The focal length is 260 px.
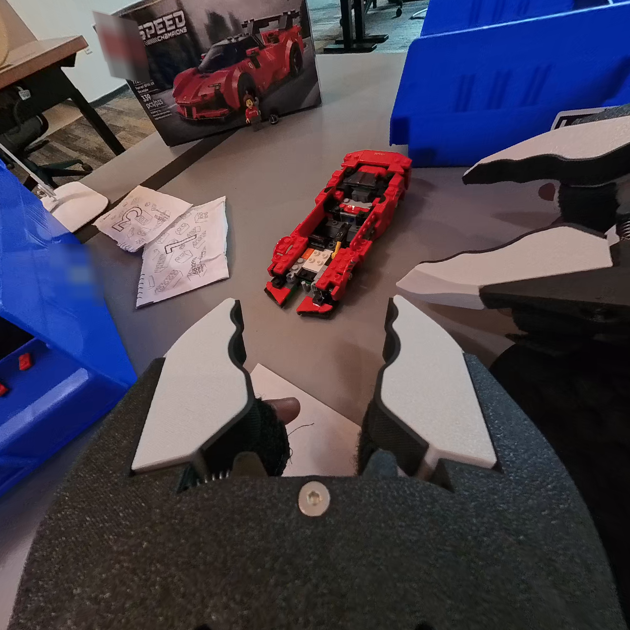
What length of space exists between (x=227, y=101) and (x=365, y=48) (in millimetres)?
2975

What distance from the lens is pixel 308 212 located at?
27.4 centimetres

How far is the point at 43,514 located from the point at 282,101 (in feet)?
1.69

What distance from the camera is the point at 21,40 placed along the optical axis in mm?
2641

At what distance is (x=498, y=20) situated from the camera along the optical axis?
0.969 feet

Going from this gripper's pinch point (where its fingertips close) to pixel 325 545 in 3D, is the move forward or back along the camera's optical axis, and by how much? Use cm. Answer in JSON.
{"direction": "back", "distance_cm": 10.0}

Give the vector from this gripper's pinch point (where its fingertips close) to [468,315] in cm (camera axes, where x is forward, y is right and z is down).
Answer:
(3.5, 10.5, 0.9)

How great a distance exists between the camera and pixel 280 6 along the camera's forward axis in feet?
1.04

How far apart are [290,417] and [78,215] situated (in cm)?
44.7

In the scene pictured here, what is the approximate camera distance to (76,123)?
315.9 centimetres

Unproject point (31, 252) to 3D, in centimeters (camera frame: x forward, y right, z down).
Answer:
(18.3, -19.6, -4.3)

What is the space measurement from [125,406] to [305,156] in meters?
0.35

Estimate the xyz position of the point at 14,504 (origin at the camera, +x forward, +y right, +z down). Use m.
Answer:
(0.175, -0.199, 0.125)

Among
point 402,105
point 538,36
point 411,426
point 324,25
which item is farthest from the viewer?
point 324,25

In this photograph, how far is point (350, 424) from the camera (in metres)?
0.16

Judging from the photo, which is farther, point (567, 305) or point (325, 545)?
point (567, 305)

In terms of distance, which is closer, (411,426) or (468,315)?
(411,426)

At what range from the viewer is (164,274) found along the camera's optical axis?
26.1 centimetres

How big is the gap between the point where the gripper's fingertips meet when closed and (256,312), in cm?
9.0

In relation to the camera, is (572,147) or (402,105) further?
(402,105)

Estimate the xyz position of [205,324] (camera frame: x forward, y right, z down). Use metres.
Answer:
(0.105, -0.043, 0.004)

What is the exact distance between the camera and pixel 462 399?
7.3cm

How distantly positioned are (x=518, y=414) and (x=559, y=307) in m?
0.06

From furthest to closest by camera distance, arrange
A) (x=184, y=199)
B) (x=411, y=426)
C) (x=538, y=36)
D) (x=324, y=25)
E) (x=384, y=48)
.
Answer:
(x=324, y=25) → (x=384, y=48) → (x=184, y=199) → (x=538, y=36) → (x=411, y=426)

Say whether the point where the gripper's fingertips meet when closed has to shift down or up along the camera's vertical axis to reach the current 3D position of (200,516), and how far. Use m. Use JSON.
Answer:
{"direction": "down", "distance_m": 0.045}

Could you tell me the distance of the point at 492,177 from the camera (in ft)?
0.56

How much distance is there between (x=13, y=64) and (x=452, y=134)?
1.69 meters
